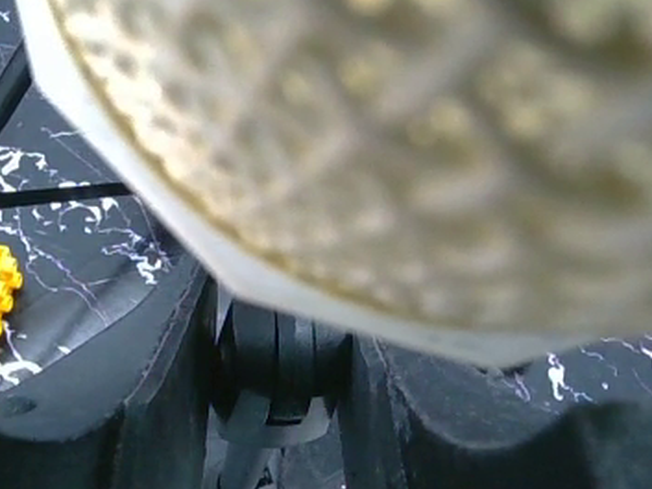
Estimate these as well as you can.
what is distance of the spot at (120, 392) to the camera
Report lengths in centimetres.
8.0 centimetres
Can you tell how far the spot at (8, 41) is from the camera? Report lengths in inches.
21.6 inches
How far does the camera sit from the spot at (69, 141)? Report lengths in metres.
0.501 metres
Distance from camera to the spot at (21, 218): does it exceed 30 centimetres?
yes
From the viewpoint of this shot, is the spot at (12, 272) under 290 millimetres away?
no
